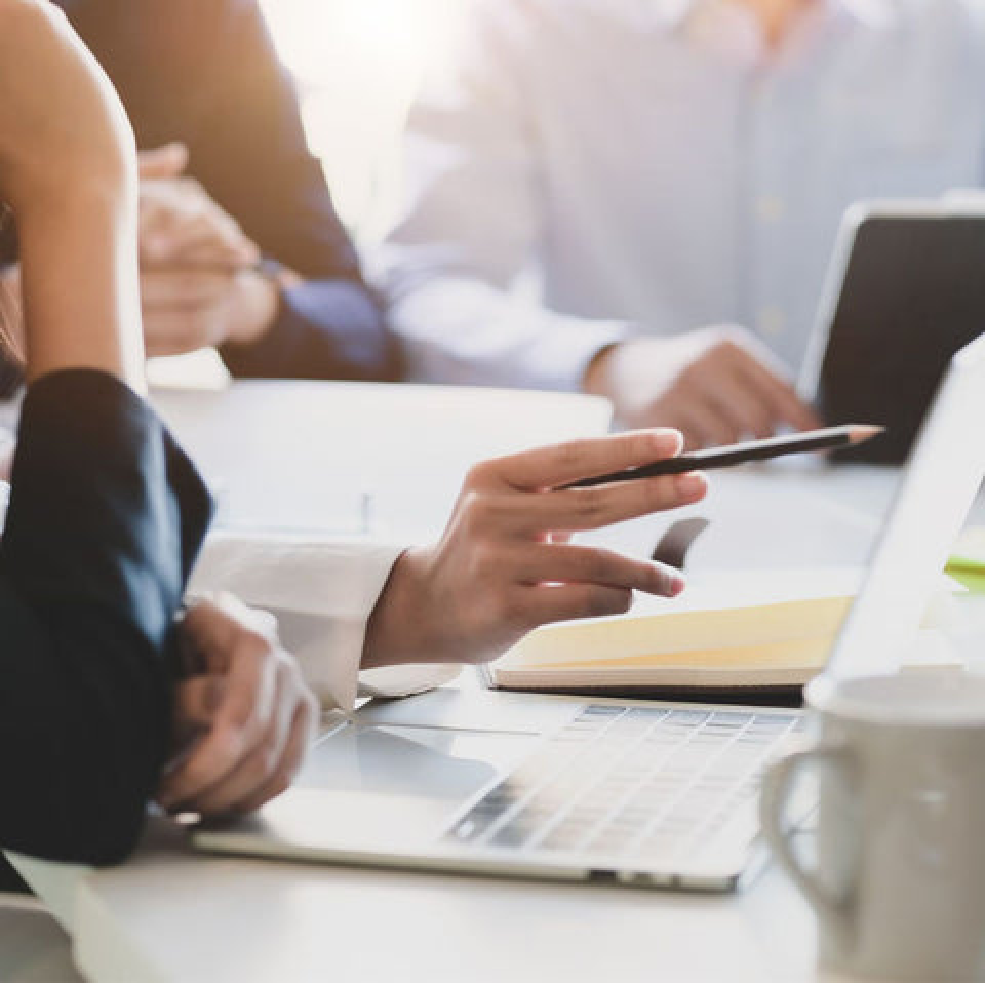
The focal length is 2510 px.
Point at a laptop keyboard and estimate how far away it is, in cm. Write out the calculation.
Position in the image: (635, 787)
Edges: (446, 836), (803, 725)
Size in the image = √((803 − 446)² + (836 − 725)²) = 374 px
True size ≈ 16.0 cm
Depth = focal length × true size ÷ size in the image = 2510 × 16.0 ÷ 374 = 107.4 cm
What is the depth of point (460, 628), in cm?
125.2
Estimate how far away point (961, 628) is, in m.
1.373
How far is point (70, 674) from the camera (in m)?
1.012
